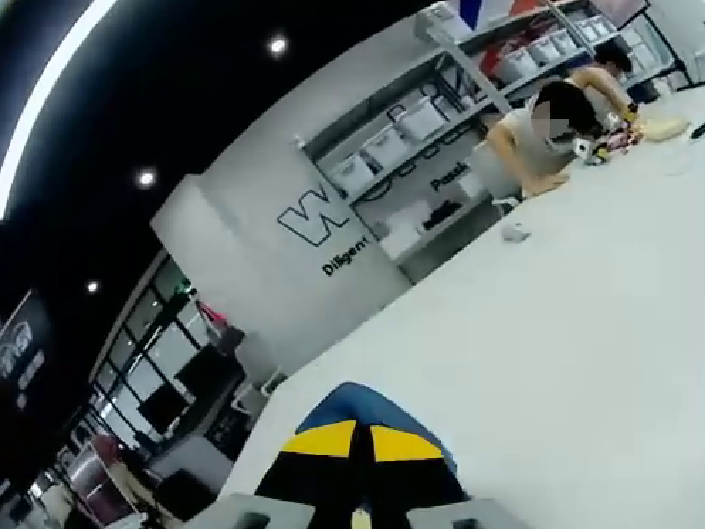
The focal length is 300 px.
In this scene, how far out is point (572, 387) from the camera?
0.268 metres

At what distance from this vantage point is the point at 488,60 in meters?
2.260

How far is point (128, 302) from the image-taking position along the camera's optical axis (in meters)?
3.241

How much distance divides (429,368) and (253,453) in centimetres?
59.9

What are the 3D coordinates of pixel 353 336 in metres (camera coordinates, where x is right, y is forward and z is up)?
(0.005, 1.079, -0.266)

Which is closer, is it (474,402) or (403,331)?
(474,402)

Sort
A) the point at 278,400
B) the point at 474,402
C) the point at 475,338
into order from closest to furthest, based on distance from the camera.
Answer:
the point at 474,402 < the point at 475,338 < the point at 278,400

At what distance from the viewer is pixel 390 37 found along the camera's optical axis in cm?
243.2

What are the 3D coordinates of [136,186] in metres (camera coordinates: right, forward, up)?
(-2.182, 2.394, 0.842)

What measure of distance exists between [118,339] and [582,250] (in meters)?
5.153

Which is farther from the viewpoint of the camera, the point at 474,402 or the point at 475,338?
the point at 475,338

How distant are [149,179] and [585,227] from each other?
2890 mm

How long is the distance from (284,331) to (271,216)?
107.9 centimetres

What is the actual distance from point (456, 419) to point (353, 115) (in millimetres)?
2326

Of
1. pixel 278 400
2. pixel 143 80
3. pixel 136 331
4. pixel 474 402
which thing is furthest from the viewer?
pixel 136 331

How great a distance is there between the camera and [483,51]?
2252mm

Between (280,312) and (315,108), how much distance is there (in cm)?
195.6

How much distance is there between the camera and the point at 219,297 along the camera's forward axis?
261.0 centimetres

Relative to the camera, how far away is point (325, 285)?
2.801 meters

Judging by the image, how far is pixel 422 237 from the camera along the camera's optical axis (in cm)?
208.0

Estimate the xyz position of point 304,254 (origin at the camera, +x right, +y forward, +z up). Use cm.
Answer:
(-44.9, 277.6, 9.5)

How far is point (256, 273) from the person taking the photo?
257.7cm

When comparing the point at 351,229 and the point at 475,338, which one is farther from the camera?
the point at 351,229
